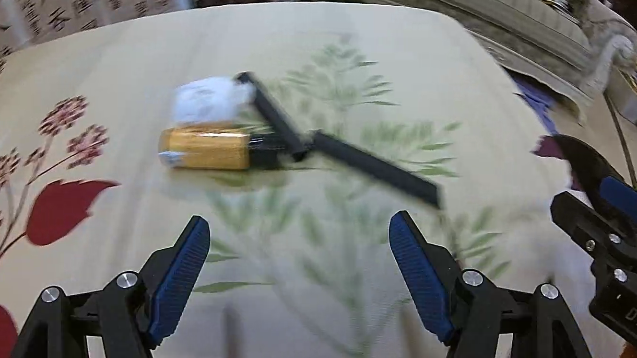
1. Would a gripper nudging the yellow tube at (205,149) straight to the image's closest side edge push it right or left?
Left
2. If the floral cloth at (112,52) were pushed directly toward the centre of the photo, which way would it move in the image, left or right?
Right
